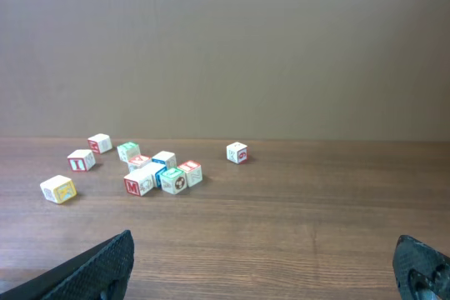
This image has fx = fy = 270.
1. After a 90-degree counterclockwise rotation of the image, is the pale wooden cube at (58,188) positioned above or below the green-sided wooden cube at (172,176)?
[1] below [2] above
1
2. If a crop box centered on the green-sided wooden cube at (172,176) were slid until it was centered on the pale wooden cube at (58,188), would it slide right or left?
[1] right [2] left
2
